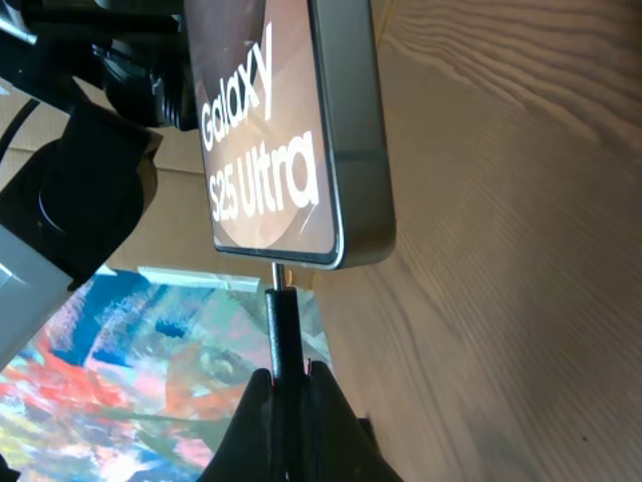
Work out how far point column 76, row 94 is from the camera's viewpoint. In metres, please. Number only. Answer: 0.208
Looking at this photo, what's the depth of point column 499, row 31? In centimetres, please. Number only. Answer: 36.9
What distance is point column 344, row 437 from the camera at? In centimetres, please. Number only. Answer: 6.3
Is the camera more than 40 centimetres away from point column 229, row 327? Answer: Yes
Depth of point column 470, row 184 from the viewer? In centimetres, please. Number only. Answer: 38.6
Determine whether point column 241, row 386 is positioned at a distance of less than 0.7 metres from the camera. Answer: No
